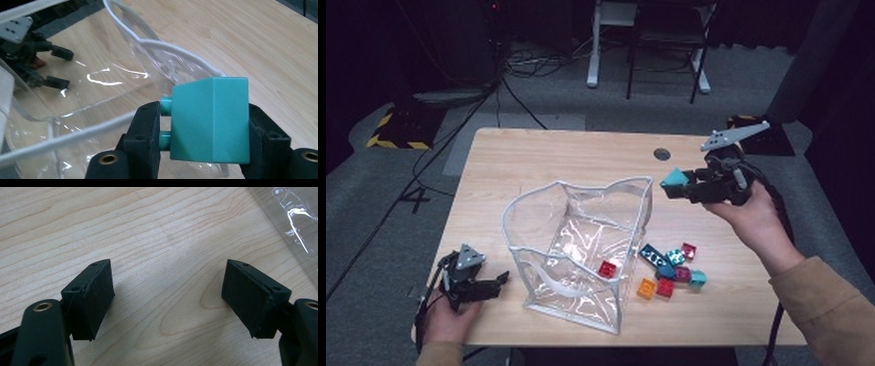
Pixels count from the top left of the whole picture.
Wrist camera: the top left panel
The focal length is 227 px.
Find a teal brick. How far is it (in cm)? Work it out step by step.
Location: (211, 120)
Edges: (204, 79), (204, 161)
Size in the image = 161 - 79 = 82 px
Actual size ≈ 3.2 cm
Depth = focal length × actual size / size in the image = 227 × 3.2 / 82 = 8.9 cm
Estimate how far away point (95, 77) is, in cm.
44.0
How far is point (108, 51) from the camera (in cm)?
47.2
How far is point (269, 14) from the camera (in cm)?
47.7
